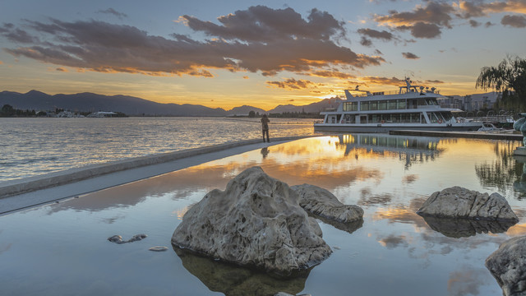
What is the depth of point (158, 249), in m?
4.45
